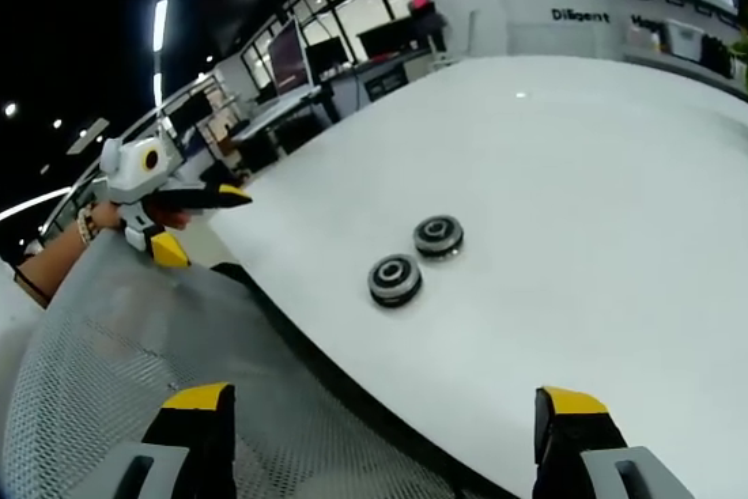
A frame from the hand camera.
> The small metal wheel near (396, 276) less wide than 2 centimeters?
no
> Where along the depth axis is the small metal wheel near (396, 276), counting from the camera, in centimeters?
21.5 centimeters
